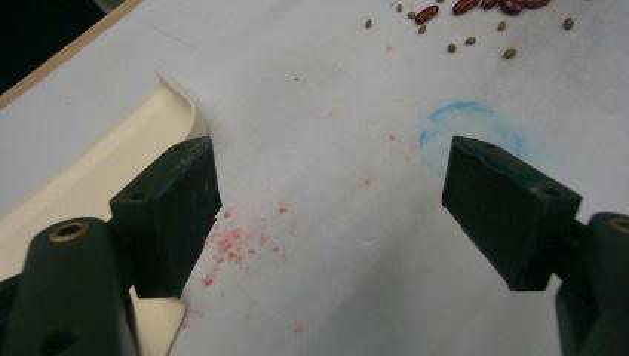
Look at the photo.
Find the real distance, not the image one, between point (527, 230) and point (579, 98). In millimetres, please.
Approx. 119 millimeters.
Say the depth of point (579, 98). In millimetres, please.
Approx. 151 millimeters.
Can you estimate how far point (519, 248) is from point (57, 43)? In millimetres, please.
Approx. 1820 millimeters.
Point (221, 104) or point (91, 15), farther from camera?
Point (91, 15).
